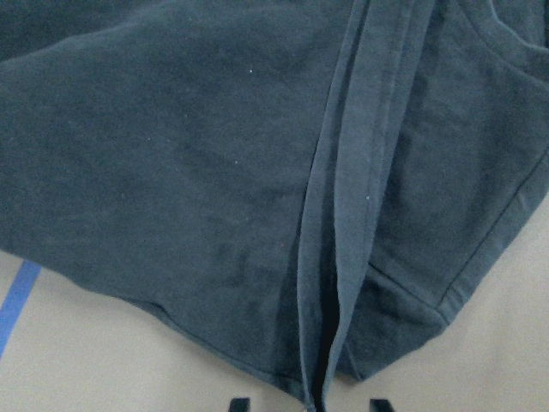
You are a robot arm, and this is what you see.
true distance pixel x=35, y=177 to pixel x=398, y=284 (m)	0.175
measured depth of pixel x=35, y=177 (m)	0.181
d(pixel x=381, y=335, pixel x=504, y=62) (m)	0.150
